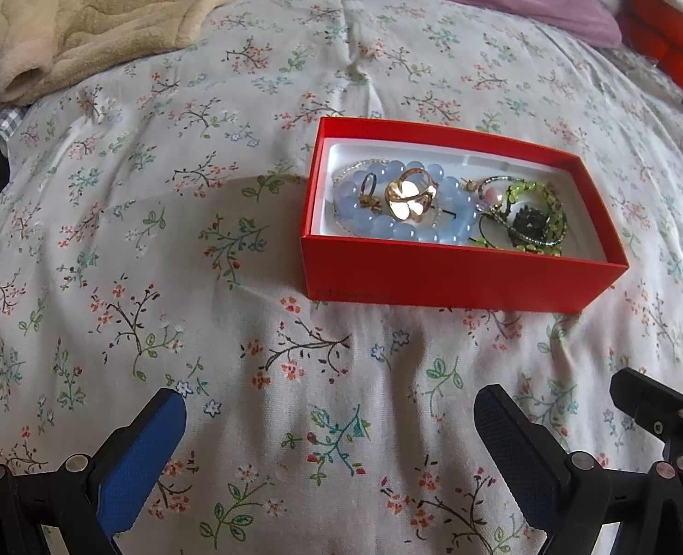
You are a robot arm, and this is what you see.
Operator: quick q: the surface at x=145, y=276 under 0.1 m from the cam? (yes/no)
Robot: No
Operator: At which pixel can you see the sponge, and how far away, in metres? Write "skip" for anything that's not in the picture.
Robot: skip
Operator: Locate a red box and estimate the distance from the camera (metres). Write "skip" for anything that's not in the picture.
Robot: x=462, y=275, 0.155 m
